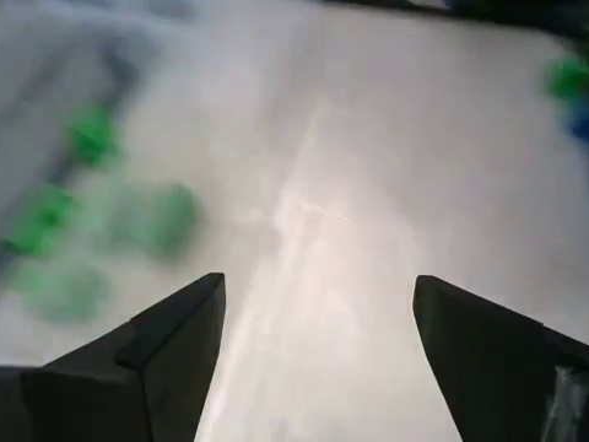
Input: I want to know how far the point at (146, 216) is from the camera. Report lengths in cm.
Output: 37.1 centimetres
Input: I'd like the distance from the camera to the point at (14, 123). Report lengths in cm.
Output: 32.3 centimetres
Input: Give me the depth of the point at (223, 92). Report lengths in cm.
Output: 45.8 centimetres
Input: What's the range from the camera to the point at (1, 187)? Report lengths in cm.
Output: 32.8 centimetres
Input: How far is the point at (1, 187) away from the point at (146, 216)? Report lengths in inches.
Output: 4.9 inches
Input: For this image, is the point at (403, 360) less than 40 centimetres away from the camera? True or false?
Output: true
